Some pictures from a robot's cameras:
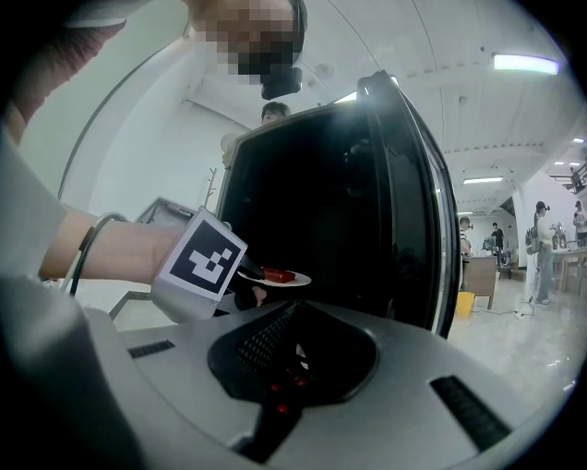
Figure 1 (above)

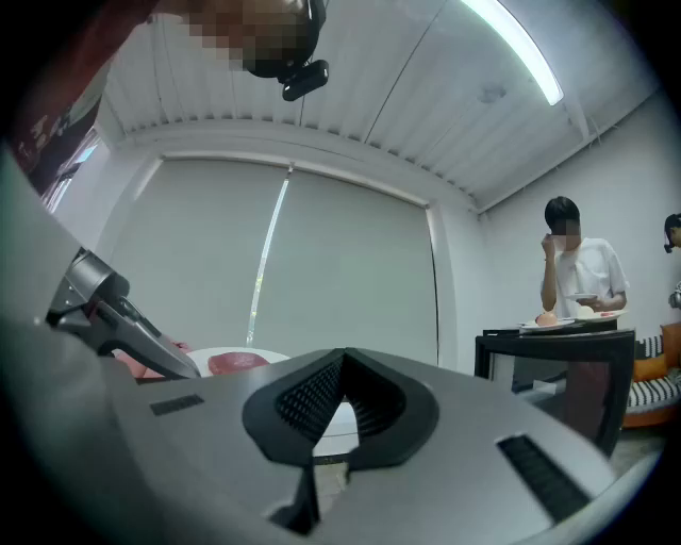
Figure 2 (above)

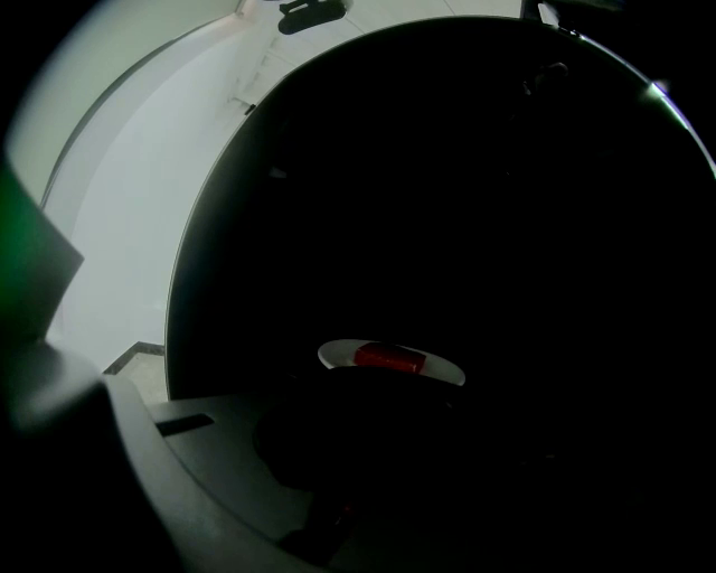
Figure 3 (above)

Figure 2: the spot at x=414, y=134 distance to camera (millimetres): 1357
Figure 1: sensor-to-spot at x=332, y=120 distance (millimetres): 225
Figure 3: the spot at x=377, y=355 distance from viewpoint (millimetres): 147
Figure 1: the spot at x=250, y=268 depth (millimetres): 215
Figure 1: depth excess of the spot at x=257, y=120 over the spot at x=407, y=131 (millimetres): 1866
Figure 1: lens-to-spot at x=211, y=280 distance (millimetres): 103
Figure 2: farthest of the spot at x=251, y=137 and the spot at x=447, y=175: spot at x=447, y=175
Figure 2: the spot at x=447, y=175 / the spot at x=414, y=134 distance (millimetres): 785
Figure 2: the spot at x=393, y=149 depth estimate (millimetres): 1598
